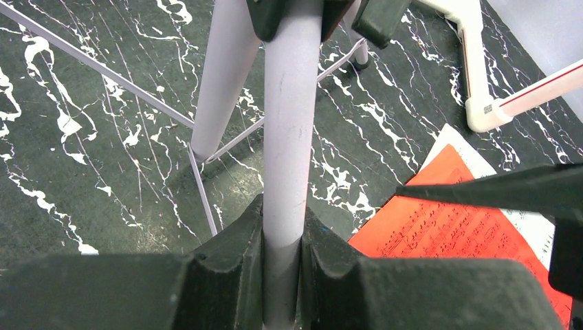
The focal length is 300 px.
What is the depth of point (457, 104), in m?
0.422
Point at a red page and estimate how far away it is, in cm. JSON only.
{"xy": [418, 228], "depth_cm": 33.0}
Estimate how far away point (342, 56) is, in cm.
37.0
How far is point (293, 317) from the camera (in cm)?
10.2
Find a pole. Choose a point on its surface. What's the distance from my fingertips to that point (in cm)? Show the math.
Where the fingertips would meet: at (281, 203), depth: about 14.9 cm
Pole: at (292, 51), depth: about 6.7 cm
Forward = object depth - fingertip depth = 6.7 - 14.9 = -8.2 cm
Right of the fingertips: about 0.4 cm
Down from the fingertips: about -4.4 cm
Distance = sqrt(forward^2 + right^2 + down^2) = sqrt((-8.2)^2 + 0.4^2 + (-4.4)^2) = 9.3 cm
